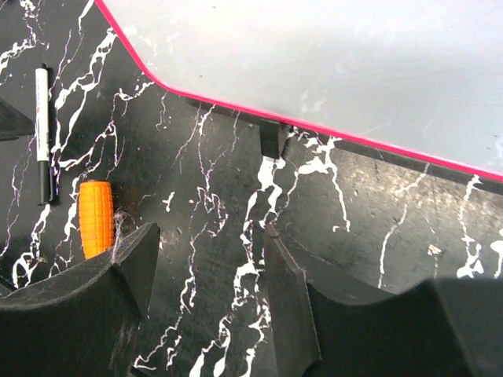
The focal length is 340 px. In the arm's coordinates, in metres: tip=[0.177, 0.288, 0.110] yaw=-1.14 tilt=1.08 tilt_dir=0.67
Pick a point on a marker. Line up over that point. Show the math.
Marker: pixel (42, 72)
Going straight down, the gripper lands at: (271, 236)
Offset right in the image ≈ -0.220 m
Offset up in the image ≈ 0.163 m
Image right, in the arm's axes = (cos(yaw), sin(yaw)) = (cos(-1.14), sin(-1.14)) = (0.418, -0.909)
Image up, in the arm's axes = (-sin(yaw), cos(yaw)) = (0.909, 0.418)
Move = offset right × image right + offset up × image up = -0.220 × (0.418, -0.909) + 0.163 × (0.909, 0.418) = (0.056, 0.268) m
Goal = tip + move = (0.177, 0.288) + (0.056, 0.268) = (0.233, 0.556) m
Length of the move = √(0.056² + 0.268²) = 0.274 m
Lined up to begin with (within 0.02 m)? 0.274 ≥ 0.02, so no
